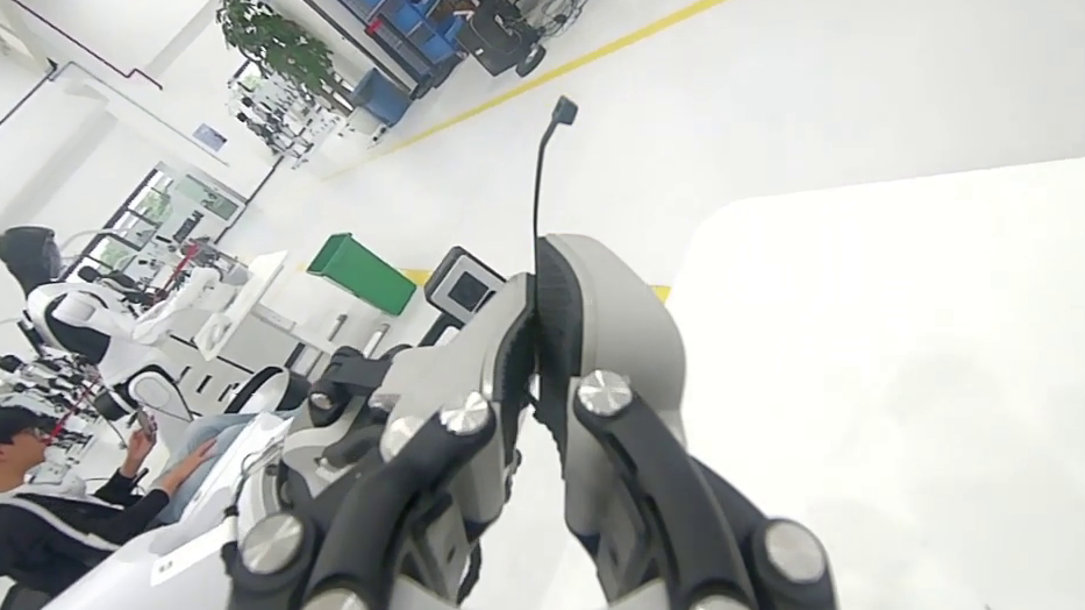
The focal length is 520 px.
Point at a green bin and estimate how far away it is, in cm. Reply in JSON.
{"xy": [345, 263], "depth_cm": 245.8}
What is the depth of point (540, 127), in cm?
278.6
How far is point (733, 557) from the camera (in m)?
0.066
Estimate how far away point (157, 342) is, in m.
2.281
